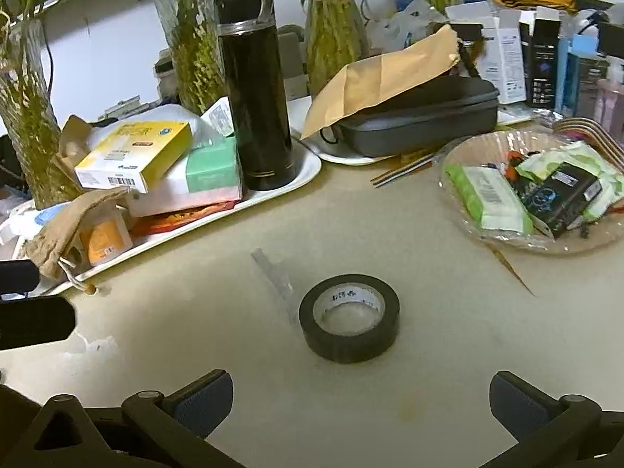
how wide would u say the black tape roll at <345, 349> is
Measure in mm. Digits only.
71
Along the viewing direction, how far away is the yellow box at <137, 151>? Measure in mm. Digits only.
357
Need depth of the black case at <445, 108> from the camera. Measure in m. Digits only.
0.426
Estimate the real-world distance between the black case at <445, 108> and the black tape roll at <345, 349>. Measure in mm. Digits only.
313
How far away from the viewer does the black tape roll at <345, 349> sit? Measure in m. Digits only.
0.264
